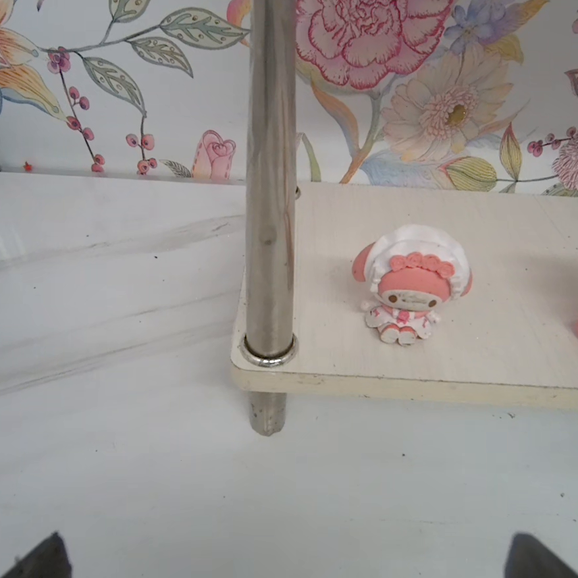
gripper aperture needed for the whitish figurine located at x=417, y=270 in cm? Number only.
4.4
What is the maximum extent of the whitish figurine located at x=417, y=270 in cm? Number only.
6.4
i need the depth for the whitish figurine located at x=417, y=270
Answer in cm. Number only.
21.2
